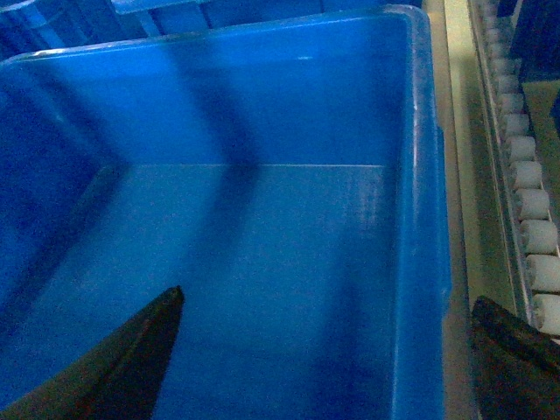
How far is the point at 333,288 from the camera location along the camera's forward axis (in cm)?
31.1

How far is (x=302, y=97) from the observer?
31.9 cm

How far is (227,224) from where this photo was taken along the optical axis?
0.38m

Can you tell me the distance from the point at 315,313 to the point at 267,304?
45mm

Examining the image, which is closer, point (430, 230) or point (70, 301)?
point (430, 230)

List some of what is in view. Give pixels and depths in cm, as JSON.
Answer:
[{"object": "roller track", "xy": [530, 201], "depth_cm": 33.8}]

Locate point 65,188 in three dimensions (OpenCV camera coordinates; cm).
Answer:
(-27.8, -3.7, 44.1)

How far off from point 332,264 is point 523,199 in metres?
0.20

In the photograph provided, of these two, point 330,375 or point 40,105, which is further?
point 40,105

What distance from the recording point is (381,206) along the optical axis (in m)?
0.34

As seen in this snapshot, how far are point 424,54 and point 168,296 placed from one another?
0.705 feet

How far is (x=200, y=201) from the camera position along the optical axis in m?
0.40

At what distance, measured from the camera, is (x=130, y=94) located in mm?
360

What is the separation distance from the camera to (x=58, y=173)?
431 mm

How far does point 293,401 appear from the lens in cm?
26.6

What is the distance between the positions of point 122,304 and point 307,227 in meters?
0.20

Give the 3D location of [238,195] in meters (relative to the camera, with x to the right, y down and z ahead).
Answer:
(-0.053, -0.025, 0.393)

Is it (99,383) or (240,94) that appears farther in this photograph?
(240,94)
